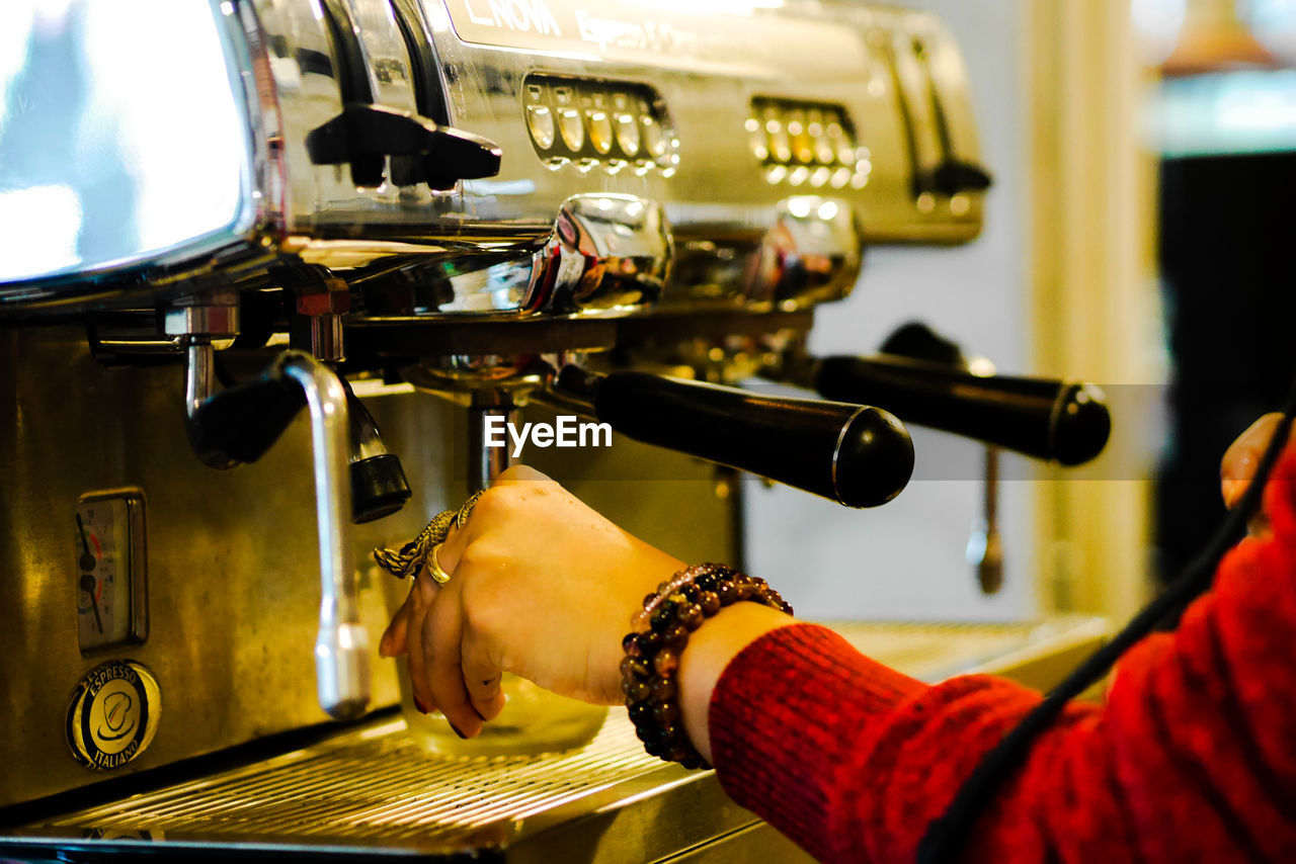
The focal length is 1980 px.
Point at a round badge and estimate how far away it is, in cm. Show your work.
Pixel: (113, 714)
Endpoints: (87, 767), (138, 664)
Apparent size = √((138 − 87)² + (767 − 664)²) = 115 px
Actual size ≈ 5.2 cm
Distance = focal length × actual size / apparent size = 1980 × 5.2 / 115 = 89.5 cm
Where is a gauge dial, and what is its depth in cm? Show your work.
Pixel: (109, 569)
Endpoints: (107, 646), (109, 494)
Apparent size = √((109 − 107)² + (646 − 494)²) = 152 px
Actual size ≈ 6.8 cm
Distance = focal length × actual size / apparent size = 1980 × 6.8 / 152 = 88.6 cm
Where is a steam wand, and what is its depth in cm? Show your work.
Pixel: (246, 442)
Endpoints: (211, 346), (369, 701)
Apparent size = √((369 − 211)² + (701 − 346)²) = 389 px
Actual size ≈ 14.2 cm
Distance = focal length × actual size / apparent size = 1980 × 14.2 / 389 = 72.3 cm
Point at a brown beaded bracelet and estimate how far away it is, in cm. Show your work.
Pixel: (667, 646)
Endpoints: (639, 738), (714, 564)
Apparent size = √((714 − 639)² + (738 − 564)²) = 189 px
Actual size ≈ 7.5 cm
Distance = focal length × actual size / apparent size = 1980 × 7.5 / 189 = 78.6 cm
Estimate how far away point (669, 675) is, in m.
0.775
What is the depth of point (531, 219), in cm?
84.2
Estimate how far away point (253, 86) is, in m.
0.728
